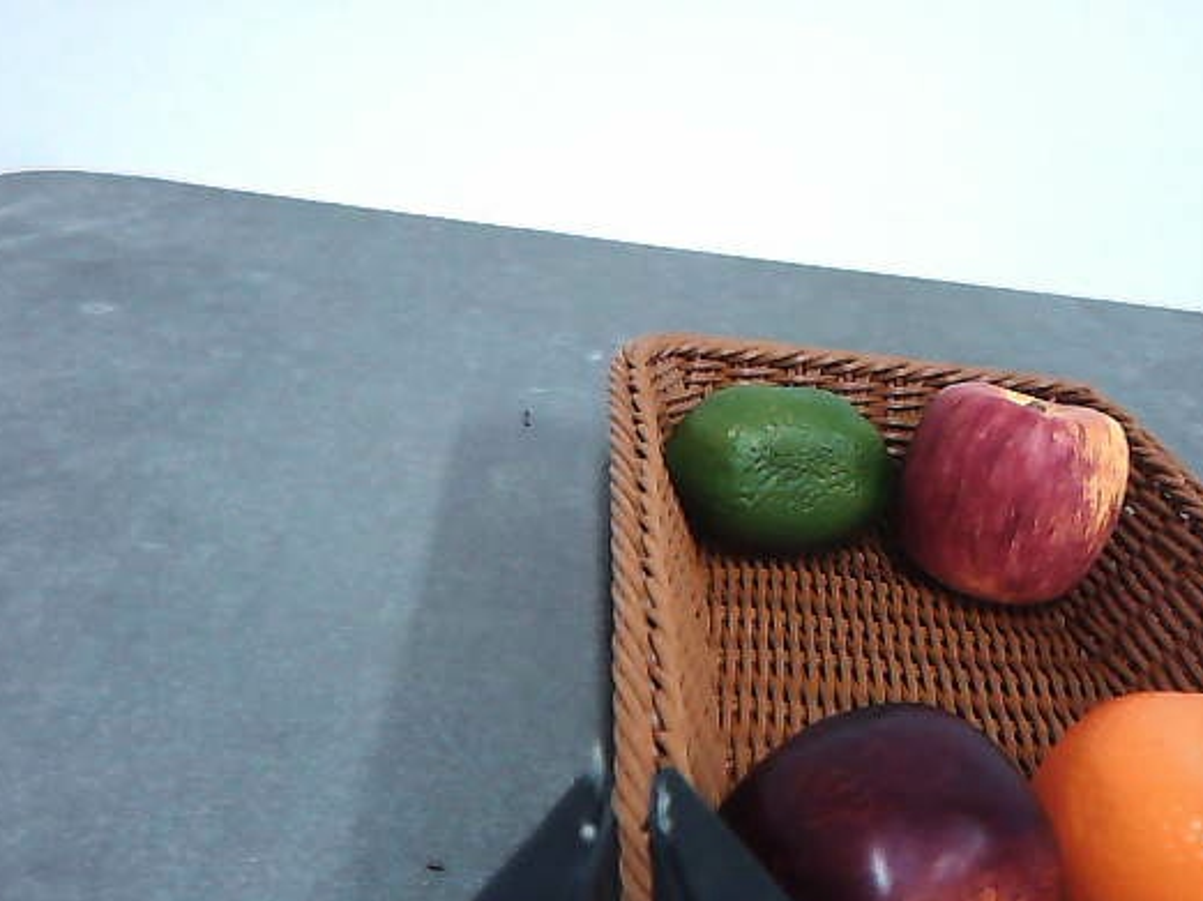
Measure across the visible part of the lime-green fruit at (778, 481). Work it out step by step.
True span ≈ 5.5 cm
Opposite edges: (778, 388), (778, 549)
Apparent span = 549 − 388 = 161 px
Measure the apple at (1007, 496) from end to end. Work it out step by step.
True span ≈ 6.7 cm
Opposite edges: (905, 471), (1113, 522)
Apparent span = √((1113 − 905)² + (522 − 471)²) = 214 px
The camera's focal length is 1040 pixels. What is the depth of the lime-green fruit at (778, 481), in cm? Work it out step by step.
Distance from the camera = focal length × true span ÷ apparent span = 1040 × 5.5 ÷ 161 = 35.5 cm
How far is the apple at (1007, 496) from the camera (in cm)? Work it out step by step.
Distance from the camera = focal length × true span ÷ apparent span = 1040 × 6.7 ÷ 214 = 32.6 cm
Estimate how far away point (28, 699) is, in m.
0.286
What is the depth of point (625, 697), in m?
0.220
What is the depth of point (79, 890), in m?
0.239
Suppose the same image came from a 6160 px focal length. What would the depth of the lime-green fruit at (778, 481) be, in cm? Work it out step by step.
Distance from the camera = focal length × true span ÷ apparent span = 6160 × 5.5 ÷ 161 = 210.4 cm
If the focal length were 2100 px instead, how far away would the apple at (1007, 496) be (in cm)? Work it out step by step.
Distance from the camera = focal length × true span ÷ apparent span = 2100 × 6.7 ÷ 214 = 65.7 cm
